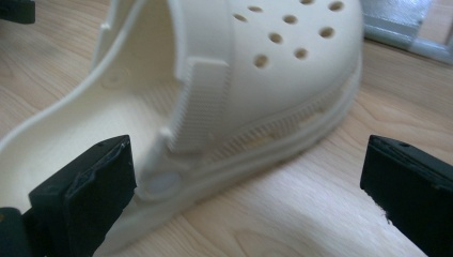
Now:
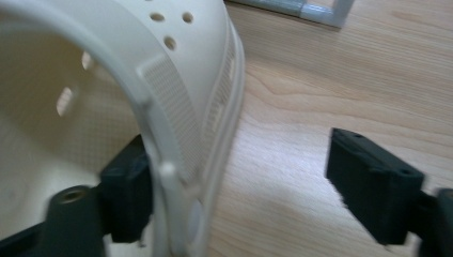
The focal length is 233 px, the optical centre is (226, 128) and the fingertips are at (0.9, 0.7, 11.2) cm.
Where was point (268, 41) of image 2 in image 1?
[372, 69]
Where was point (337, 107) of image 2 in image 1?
[448, 144]
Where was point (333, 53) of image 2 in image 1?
[443, 88]
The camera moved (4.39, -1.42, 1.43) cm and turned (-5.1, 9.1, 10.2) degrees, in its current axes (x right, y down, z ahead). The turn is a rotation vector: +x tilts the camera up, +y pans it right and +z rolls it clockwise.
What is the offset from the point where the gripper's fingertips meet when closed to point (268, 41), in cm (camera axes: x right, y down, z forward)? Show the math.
Match in image 1: (372, 69)
Lens distortion: small
With the camera's turn undone = (372, 69) rotated by (5.1, -9.1, -10.2) degrees = (315, 31)
Shift in x = 315 - 268 = 47 px
Pixels from centre = 315 - 226 = 89 px
Depth = (focal length * move right - pixels from centre * move ahead) / shift = (233 * 4.39 - 89 * 1.43) / 47 = (1022.87 - 127.27) / 47 = 895.6 / 47 = 19.1 cm
Right of the camera = (x - centre x) * depth / focal length = (268 - 226) * 19.1 / 233 = 3.4 cm
Down from the camera = (y - centre y) * depth / focal length = (41 - 128) * 19.1 / 233 = -7.1 cm
From the fingertips = (right, down, depth) - fingertips = (3.4, -7.1, 19.1) - (0.9, 0.7, 11.2) = (2.5, -7.8, 7.9) cm
Between the fingers? no
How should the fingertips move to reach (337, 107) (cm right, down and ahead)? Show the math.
Match in image 1: (448, 144)
Lens distortion: small
With the camera's turn undone = (448, 144) rotated by (5.1, -9.1, -10.2) degrees = (385, 91)
Shift in x = 385 - 337 = 48 px
Pixels from centre = 385 - 226 = 159 px
Depth = (focal length * move right - pixels from centre * move ahead) / shift = (233 * 4.39 - 159 * 1.43) / 48 = (1022.87 - 227.37) / 48 = 795.5 / 48 = 16.6 cm
Right of the camera = (x - centre x) * depth / focal length = (337 - 226) * 16.6 / 233 = 7.9 cm
Down from the camera = (y - centre y) * depth / focal length = (107 - 128) * 16.6 / 233 = -1.5 cm
From the fingertips = (right, down, depth) - fingertips = (7.9, -1.5, 16.6) - (0.9, 0.7, 11.2) = (7.0, -2.2, 5.4) cm
Between the fingers? no
